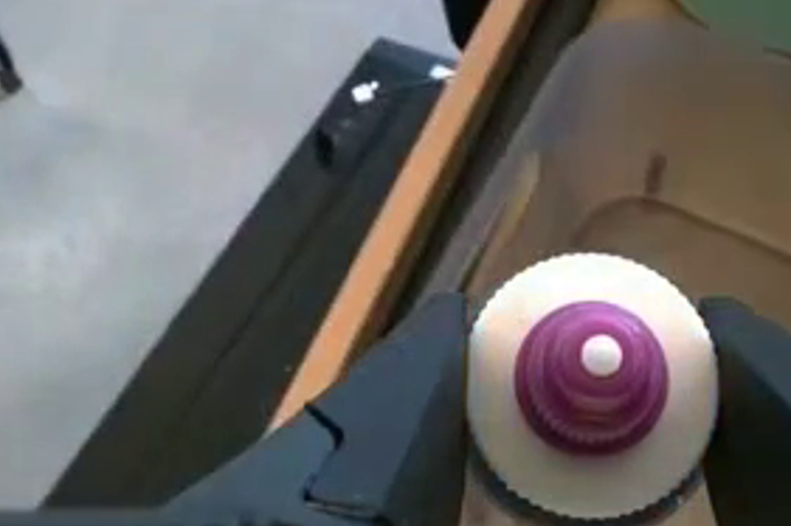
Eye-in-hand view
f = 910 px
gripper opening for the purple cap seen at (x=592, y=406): 0.015 metres
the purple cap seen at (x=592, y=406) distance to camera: 0.090 metres
